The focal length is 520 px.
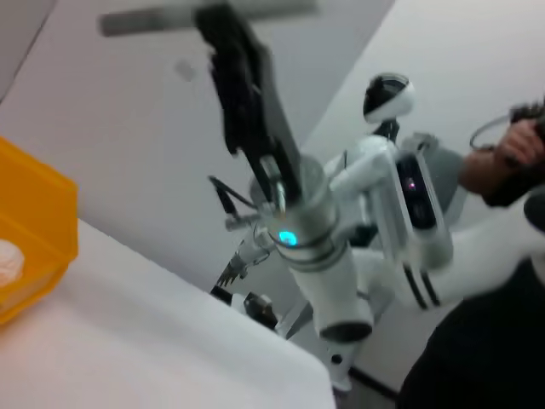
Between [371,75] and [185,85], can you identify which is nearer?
[185,85]

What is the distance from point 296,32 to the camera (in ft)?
2.440

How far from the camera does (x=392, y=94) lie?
1978 millimetres

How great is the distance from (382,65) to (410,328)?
1296 millimetres

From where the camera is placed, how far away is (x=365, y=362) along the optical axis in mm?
2664

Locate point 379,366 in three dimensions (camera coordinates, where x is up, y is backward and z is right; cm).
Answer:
(-81.6, -266.5, 57.6)

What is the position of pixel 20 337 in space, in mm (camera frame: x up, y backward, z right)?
(-111, -443, -208)

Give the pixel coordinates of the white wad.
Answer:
[11,260]

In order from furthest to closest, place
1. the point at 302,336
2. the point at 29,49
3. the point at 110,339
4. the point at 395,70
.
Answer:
the point at 395,70, the point at 302,336, the point at 29,49, the point at 110,339

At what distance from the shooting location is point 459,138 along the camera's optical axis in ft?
8.149

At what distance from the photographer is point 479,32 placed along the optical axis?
94.87 inches

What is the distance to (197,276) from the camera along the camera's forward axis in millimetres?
811

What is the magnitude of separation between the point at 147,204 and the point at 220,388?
0.339 metres

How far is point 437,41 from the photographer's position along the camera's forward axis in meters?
2.405

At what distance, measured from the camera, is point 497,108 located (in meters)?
2.465

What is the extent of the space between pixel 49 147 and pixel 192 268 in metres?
0.277

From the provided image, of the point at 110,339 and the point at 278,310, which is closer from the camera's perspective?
the point at 110,339

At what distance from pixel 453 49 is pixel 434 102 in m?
0.249
